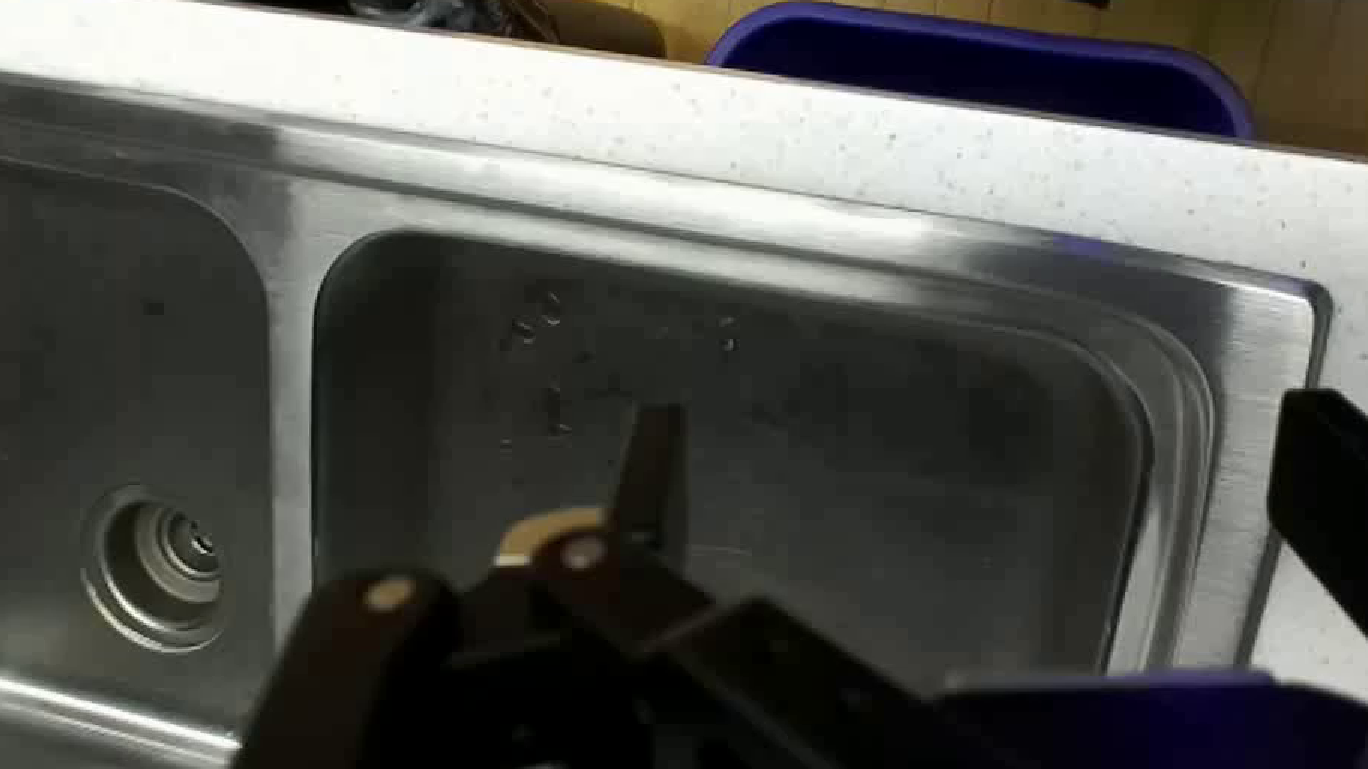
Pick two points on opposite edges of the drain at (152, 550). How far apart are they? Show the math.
Actual span ≈ 10.1 cm
Edge pixels: (152, 494), (152, 648)
Apparent span = 648 − 494 = 154 px
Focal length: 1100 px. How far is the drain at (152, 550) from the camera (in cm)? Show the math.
Depth = focal length × actual span ÷ apparent span = 1100 × 10.1 ÷ 154 = 72.1 cm
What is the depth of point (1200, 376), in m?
0.402
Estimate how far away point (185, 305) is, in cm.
63.3
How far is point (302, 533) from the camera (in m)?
0.512
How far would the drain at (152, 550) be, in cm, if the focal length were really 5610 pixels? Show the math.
Depth = focal length × actual span ÷ apparent span = 5610 × 10.1 ÷ 154 = 367.9 cm
